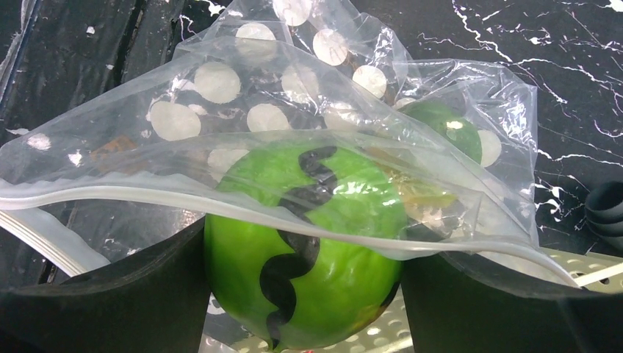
Looking at this photo, what's the depth of the surface at (x=204, y=231)?
=> 11.5 cm
Say the depth of the surface at (x=580, y=244).
=> 27.6 cm
How far into the scene is the surface at (x=326, y=276), counting from the camera?
=> 10.0 cm
Depth reading at the surface at (x=430, y=65)?
=> 26.1 cm
How far off is the surface at (x=461, y=267) from whoever took this picture?
=> 8.5 cm
